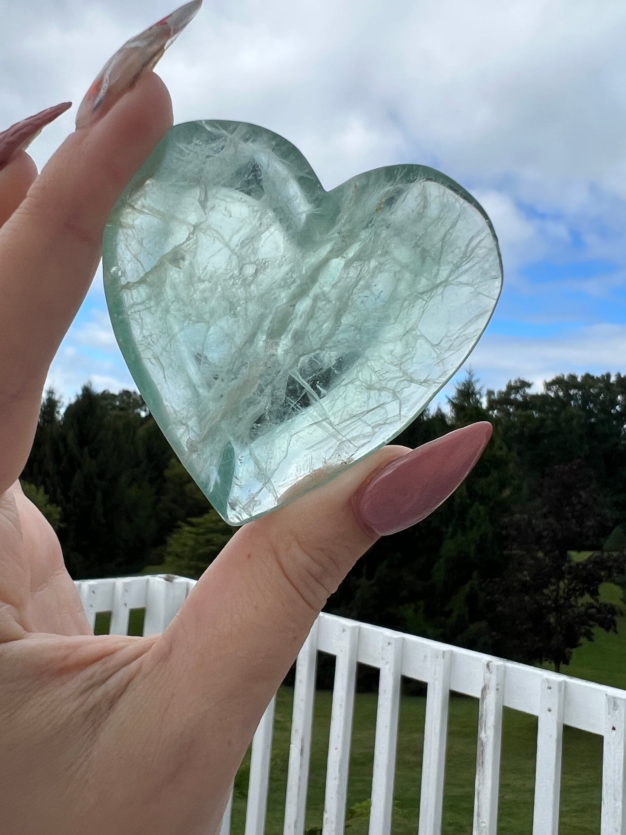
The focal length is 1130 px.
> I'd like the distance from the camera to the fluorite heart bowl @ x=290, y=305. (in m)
0.210 meters.
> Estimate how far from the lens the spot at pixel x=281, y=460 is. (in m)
0.215 meters.
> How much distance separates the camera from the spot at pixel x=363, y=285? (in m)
0.211 meters.
